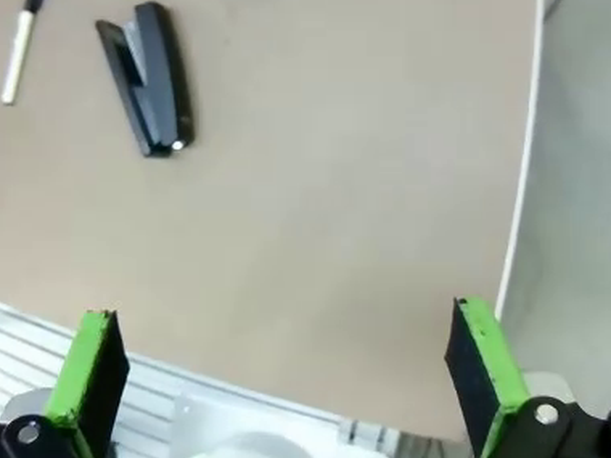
What width must the gripper clear to close on the stapler in meters? Round it. Just the number. 0.05
How far is the stapler from me, looking through this camera in meters? Round it. Just the number. 0.43
